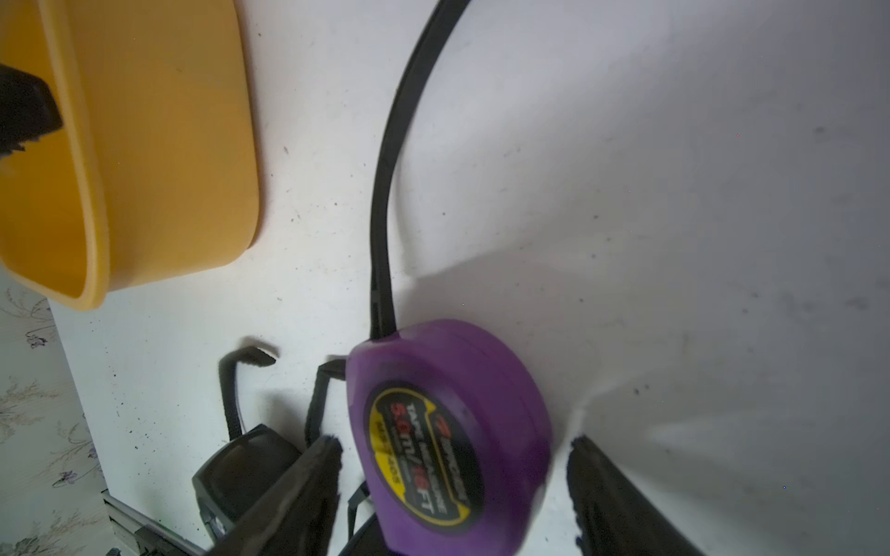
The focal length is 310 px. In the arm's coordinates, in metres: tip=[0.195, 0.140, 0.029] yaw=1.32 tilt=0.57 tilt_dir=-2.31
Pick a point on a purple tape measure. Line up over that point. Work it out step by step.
Purple tape measure: at (433, 381)
Where the gripper would land: (449, 454)
Gap right in the picture ~ -0.002 m
Gap up in the picture ~ 0.026 m
Picture right, in the arm's axes = (cos(yaw), sin(yaw)) = (cos(1.32), sin(1.32)) = (0.248, 0.969)
Picture up, in the arm's axes = (-sin(yaw), cos(yaw)) = (-0.969, 0.248)
Move = gap right * picture right + gap up * picture up = -0.002 * (0.248, 0.969) + 0.026 * (-0.969, 0.248) = (-0.026, 0.005) m
Goal = tip + move = (0.195, 0.140) + (-0.026, 0.005) = (0.169, 0.145) m
Distance to move = sqrt((-0.026)**2 + 0.005**2) = 0.026 m
Already lined up (within 0.02 m)? 0.026 >= 0.02, so no
